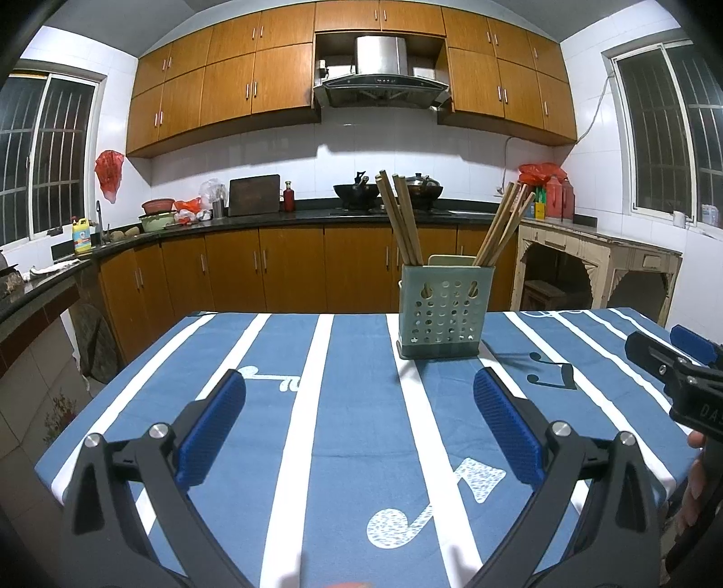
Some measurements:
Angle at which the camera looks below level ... 19 deg
